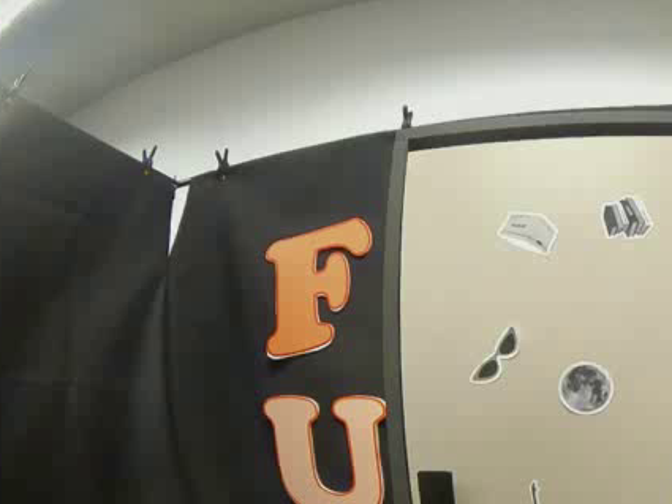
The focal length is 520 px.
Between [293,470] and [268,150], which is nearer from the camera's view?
[293,470]

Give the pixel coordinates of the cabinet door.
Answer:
[663, 308]

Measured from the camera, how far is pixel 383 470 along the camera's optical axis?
90.3cm

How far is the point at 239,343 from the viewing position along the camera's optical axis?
1181 millimetres

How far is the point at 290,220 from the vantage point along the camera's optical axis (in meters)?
1.250

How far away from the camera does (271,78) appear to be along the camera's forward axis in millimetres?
1682

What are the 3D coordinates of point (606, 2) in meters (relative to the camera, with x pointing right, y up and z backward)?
(0.695, 0.960, -1.330)

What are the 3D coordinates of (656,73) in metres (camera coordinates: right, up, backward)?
(0.764, 0.601, -1.137)

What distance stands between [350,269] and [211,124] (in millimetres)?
936

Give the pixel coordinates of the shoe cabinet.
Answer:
(600, 435)

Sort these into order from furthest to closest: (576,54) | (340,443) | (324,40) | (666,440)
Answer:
(324,40) → (576,54) → (340,443) → (666,440)

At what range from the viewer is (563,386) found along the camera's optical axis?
0.368 m

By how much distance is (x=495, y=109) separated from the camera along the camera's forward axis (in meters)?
1.261

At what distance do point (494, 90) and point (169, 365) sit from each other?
1.117m

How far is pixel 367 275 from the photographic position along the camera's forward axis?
1.077 metres

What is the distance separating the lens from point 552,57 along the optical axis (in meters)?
1.282

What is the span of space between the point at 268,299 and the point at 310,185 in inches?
12.49

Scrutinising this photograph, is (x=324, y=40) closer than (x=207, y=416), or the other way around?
(x=207, y=416)

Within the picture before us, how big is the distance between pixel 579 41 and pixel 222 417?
1.435 metres
